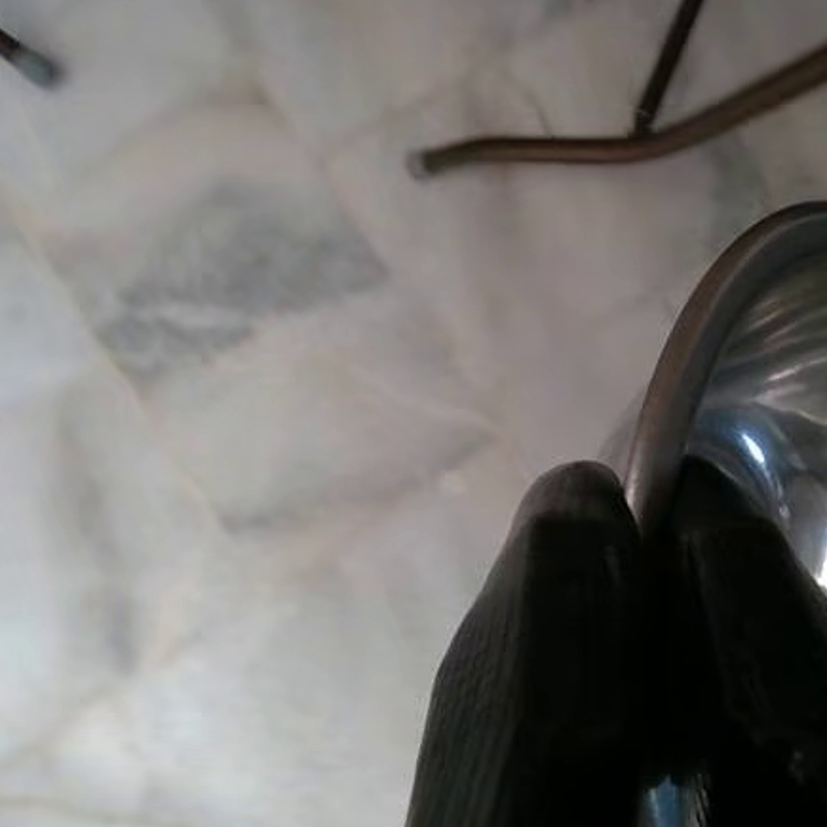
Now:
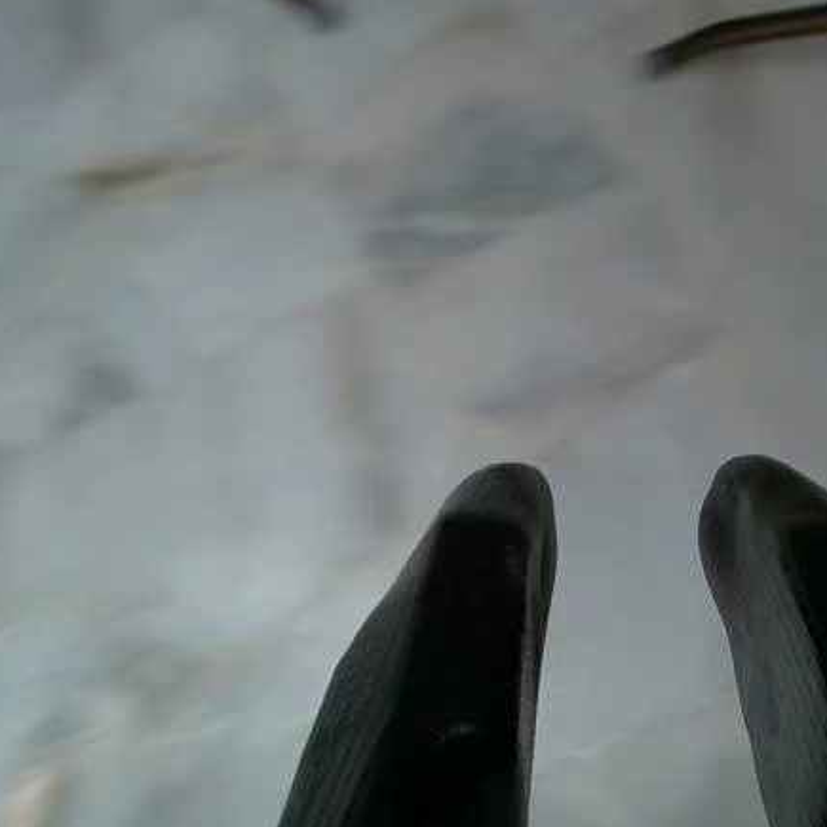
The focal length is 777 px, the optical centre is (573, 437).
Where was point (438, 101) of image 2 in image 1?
[184, 174]
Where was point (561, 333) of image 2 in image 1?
[325, 443]
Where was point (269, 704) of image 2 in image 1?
out of view
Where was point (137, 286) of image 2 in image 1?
out of view
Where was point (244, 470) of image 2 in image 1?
out of view
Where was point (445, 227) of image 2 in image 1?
[190, 318]
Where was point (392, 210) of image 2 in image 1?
[125, 295]
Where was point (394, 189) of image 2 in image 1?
[128, 271]
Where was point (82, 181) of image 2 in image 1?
out of view
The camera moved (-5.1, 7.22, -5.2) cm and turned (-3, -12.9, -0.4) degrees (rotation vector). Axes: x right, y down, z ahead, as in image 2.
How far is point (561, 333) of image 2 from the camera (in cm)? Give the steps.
Same point in image 1: (325, 443)
Lens distortion: small
Corrected for the turn = (325, 443) rotated by (3, 12.9, 0.4) degrees = (508, 402)
Parallax in y = 402 − 333 = 69 px
Pixels from centre = 402 − 437 = -35 px
Depth = (focal length × move down − pixels from centre × move ahead) / parallax = (777 × 7.22 − (-35) × (-5.2)) / 69 = (5609.94 − 182) / 69 = 5427.94 / 69 = 78.7 cm
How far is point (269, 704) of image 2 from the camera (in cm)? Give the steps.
Same point in image 1: out of view, so can't triangulate
Depth by eye ≈ 79.9 cm
